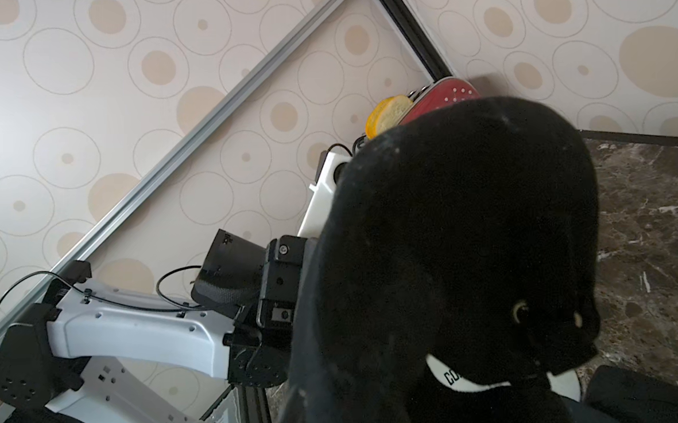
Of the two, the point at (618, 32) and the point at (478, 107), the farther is the point at (618, 32).
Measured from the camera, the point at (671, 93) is 508 mm away.
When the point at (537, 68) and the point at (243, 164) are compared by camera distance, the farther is the point at (243, 164).
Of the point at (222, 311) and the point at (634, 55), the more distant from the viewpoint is the point at (634, 55).
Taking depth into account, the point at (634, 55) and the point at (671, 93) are 69 mm apart.
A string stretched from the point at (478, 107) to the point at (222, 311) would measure 338 mm.
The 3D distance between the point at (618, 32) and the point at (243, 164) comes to 658 mm.
